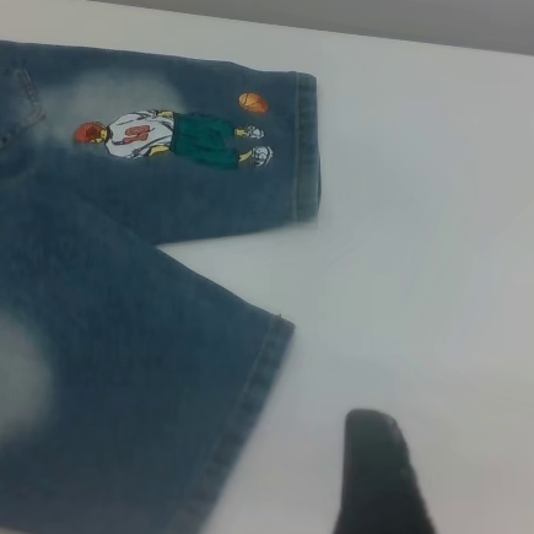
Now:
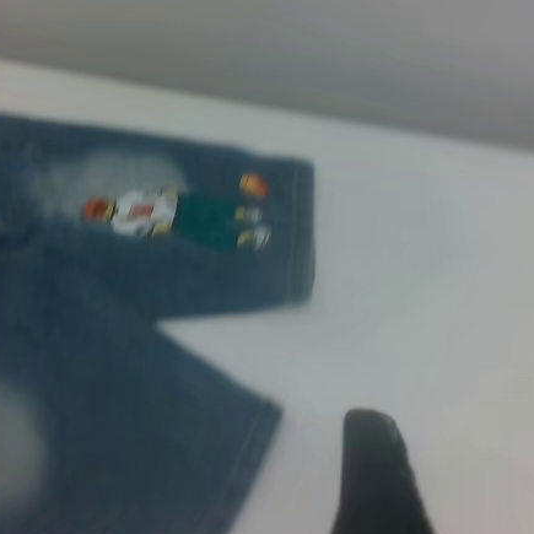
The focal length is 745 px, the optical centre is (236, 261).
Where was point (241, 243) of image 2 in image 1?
[242, 162]
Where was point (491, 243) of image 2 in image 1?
[503, 151]
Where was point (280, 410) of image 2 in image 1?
[291, 327]
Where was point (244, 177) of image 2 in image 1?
[243, 94]
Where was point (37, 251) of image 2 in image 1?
[31, 178]
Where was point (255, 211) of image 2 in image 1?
[256, 129]
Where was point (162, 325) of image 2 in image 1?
[162, 248]
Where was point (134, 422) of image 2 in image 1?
[140, 346]
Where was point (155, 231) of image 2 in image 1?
[152, 153]
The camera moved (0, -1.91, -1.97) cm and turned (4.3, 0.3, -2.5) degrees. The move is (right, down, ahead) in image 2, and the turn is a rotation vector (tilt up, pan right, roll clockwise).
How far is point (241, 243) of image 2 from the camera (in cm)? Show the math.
Same point in image 1: (242, 162)
Lens distortion: small
Corrected for the turn = (242, 162) rotated by (-4.3, -0.3, 2.5) degrees = (241, 219)
Shift in y = 219 - 243 = -24 px
Pixels from centre = 219 - 261 = -42 px
Depth = (focal length · move down - pixels from centre · move ahead) / shift = (745 · (-1.91) - (-42) · (-1.97)) / (-24) = (-1422.95 - 82.74) / (-24) = -1505.69 / (-24) = 62.7 cm
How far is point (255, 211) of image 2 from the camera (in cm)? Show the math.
Same point in image 1: (256, 129)
Lens distortion: small
Corrected for the turn = (256, 129) rotated by (-4.3, -0.3, 2.5) degrees = (256, 187)
Shift in y = 187 - 211 = -24 px
Pixels from centre = 187 - 261 = -74 px
Depth = (focal length · move down - pixels from centre · move ahead) / shift = (745 · (-1.91) - (-74) · (-1.97)) / (-24) = (-1422.95 - 145.78) / (-24) = -1568.73 / (-24) = 65.4 cm
